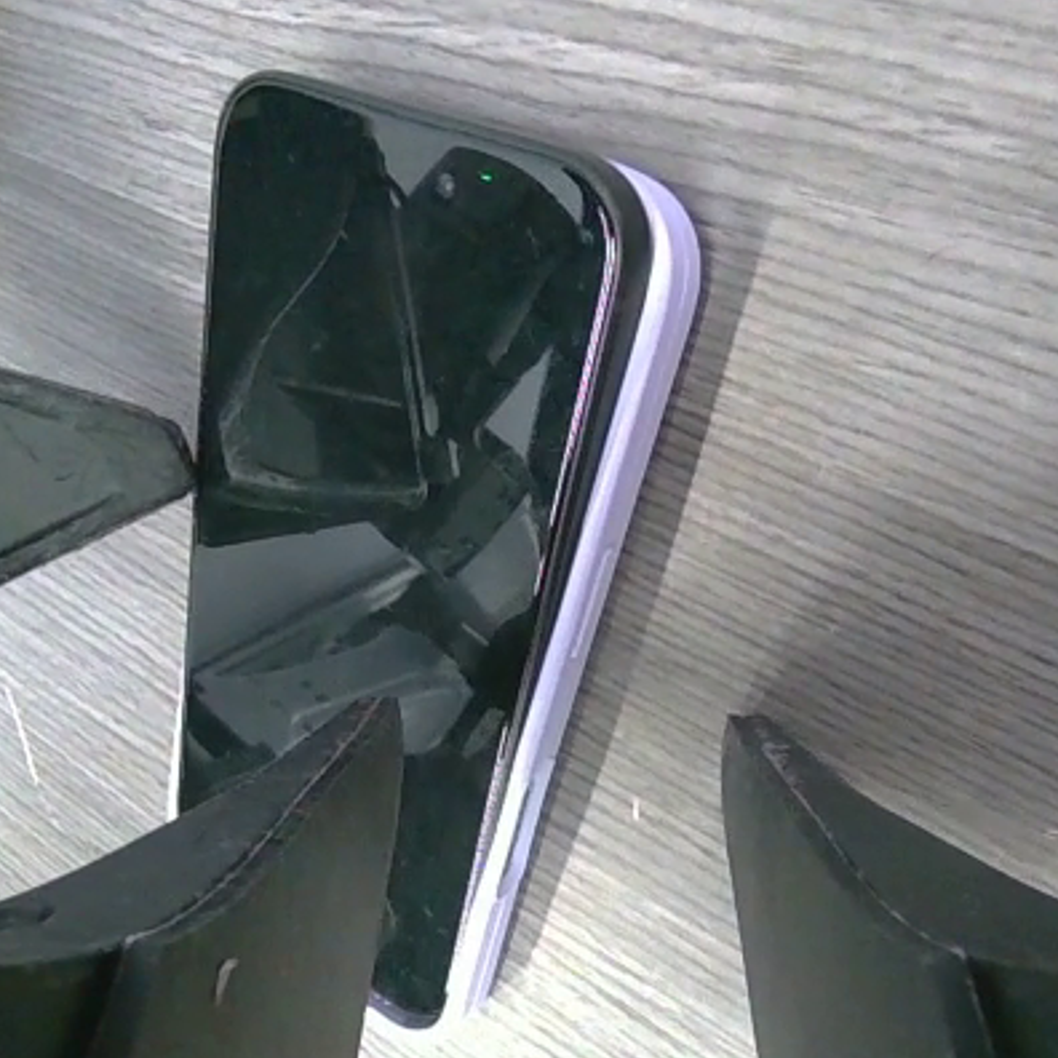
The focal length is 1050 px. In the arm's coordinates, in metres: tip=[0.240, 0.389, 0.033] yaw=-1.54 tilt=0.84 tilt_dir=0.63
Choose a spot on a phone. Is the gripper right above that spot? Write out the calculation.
Phone: pixel (450, 311)
Going straight down, the gripper lands at: (611, 709)
Offset right in the image ≈ -0.013 m
Offset up in the image ≈ 0.058 m
Image right, in the arm's axes = (cos(yaw), sin(yaw)) = (cos(-1.54), sin(-1.54)) = (0.031, -1.000)
Image up, in the arm's axes = (-sin(yaw), cos(yaw)) = (1.000, 0.031)
Move = offset right × image right + offset up × image up = -0.013 × (0.031, -1.000) + 0.058 × (1.000, 0.031) = (0.058, 0.015) m
New position = tip + move = (0.240, 0.389) + (0.058, 0.015) = (0.298, 0.404) m
Length of the move = √(0.058² + 0.015²) = 0.060 m
Lined up (within 0.02 m)? 0.060 ≥ 0.02, so no
